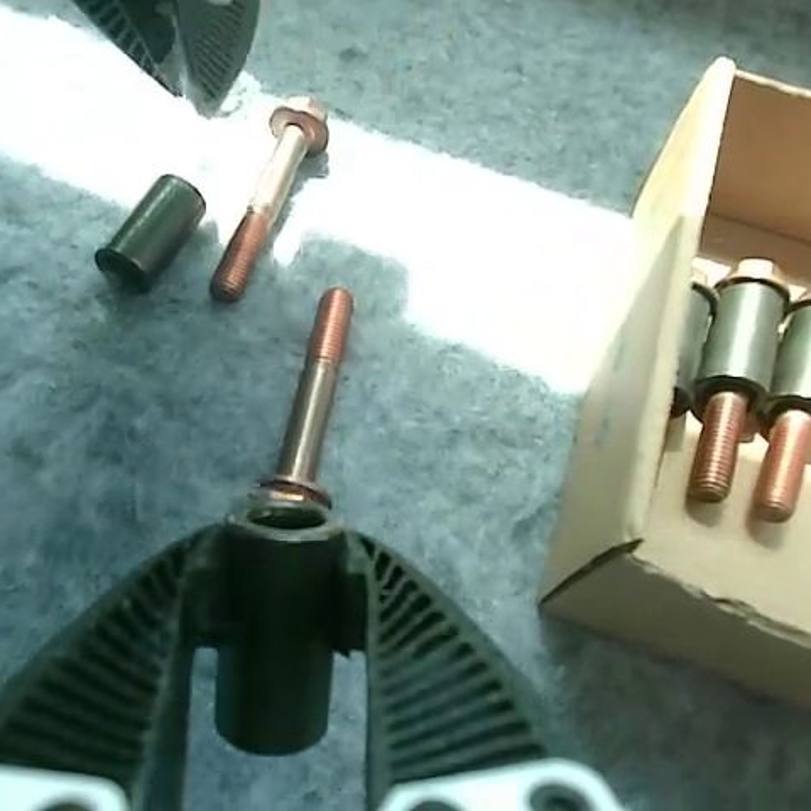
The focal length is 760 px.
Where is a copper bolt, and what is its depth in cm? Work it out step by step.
Location: (727, 409)
Endpoints: (706, 501), (730, 392)
Size in the image = sqrt((730 - 706)^2 + (501 - 392)^2) = 112 px
True size: about 3.0 cm
Depth = focal length * true size / size in the image = 760 * 3.0 / 112 = 20.4 cm
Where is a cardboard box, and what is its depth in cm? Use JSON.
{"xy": [767, 578], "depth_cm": 18.8}
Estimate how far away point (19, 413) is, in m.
0.20
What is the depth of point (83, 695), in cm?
8.7
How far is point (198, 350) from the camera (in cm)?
21.1
